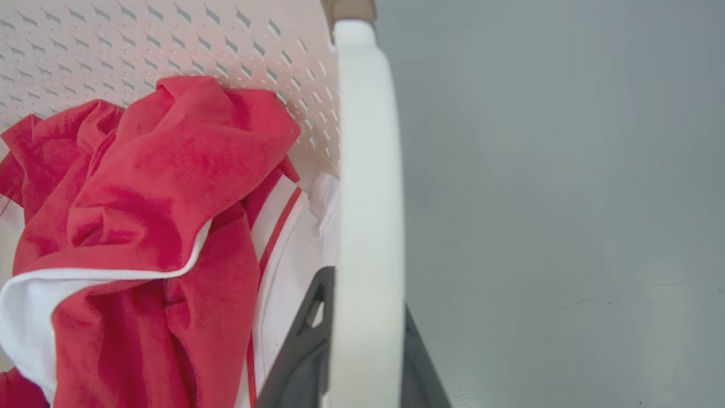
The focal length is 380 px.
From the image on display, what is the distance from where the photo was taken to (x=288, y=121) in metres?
0.155

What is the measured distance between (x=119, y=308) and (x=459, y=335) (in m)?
0.160

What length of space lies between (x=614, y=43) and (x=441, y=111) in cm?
10.2

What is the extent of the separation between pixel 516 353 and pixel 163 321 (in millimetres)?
170

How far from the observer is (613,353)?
0.645ft

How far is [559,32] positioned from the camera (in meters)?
0.222

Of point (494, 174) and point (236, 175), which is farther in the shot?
point (494, 174)

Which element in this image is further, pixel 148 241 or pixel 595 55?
pixel 595 55

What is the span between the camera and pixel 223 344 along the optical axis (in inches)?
5.35

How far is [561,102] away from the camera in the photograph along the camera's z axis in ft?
0.713

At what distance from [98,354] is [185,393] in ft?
0.118

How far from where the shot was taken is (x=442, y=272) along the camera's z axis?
0.697ft

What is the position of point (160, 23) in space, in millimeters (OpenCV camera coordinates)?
(-72, -64, 134)

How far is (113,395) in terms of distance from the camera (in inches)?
4.82

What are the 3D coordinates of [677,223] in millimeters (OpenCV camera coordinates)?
(162, 10, 201)

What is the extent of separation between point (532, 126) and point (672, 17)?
0.325ft

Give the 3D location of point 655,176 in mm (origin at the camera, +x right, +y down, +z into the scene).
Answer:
(153, -14, 205)

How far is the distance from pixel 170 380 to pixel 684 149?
0.266 meters

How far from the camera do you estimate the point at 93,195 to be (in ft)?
0.423

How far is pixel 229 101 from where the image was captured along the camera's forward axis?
153 mm
